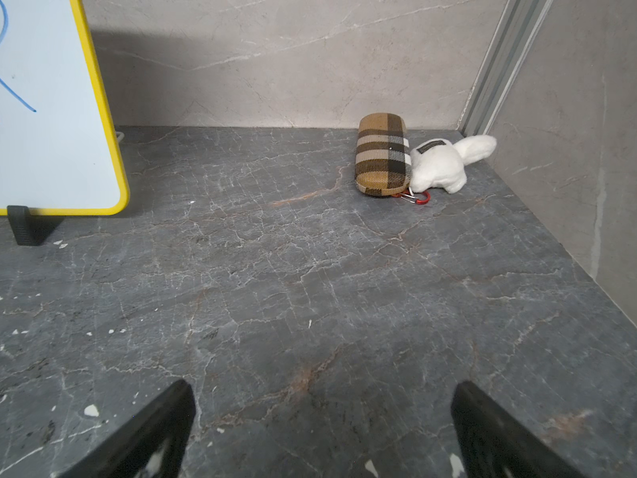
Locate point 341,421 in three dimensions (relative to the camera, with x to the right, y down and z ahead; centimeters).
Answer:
(1.4, 10.1, 15.8)

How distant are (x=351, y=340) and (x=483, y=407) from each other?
119 mm

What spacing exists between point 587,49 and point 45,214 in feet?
1.88

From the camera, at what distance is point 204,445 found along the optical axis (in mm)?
149

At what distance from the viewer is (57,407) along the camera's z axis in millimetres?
159

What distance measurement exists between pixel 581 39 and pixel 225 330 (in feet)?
1.57

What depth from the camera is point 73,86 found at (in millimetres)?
201

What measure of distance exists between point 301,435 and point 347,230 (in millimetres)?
162

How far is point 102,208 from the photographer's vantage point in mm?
235

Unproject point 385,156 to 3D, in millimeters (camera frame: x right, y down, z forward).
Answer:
(72, -82, 283)

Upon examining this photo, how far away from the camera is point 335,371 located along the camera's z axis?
17.7 centimetres

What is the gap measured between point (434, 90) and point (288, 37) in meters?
0.23

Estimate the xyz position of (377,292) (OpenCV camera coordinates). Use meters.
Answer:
(0.049, 0.041, 0.218)

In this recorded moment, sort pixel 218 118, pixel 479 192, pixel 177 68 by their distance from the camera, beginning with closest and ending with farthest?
pixel 479 192
pixel 177 68
pixel 218 118

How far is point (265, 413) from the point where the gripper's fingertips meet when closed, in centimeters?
8.7

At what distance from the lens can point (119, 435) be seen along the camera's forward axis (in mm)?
70

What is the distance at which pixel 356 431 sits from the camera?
155 mm

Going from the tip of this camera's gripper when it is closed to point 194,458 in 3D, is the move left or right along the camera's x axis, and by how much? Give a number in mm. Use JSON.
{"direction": "left", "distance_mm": 70}

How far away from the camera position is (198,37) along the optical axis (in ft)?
1.16

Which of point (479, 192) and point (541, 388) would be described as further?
point (479, 192)

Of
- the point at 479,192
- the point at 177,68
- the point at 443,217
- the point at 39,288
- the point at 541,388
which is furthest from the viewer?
the point at 177,68

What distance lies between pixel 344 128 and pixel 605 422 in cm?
38.5

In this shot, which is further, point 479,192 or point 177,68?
point 177,68

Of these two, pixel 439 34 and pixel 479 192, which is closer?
pixel 479 192

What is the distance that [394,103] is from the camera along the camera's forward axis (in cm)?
42.3

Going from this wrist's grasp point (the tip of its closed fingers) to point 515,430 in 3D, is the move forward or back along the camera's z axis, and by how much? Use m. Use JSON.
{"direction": "back", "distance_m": 0.029}

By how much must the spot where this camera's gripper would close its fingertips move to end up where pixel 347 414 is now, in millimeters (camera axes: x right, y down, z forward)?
(14, 48, 65)
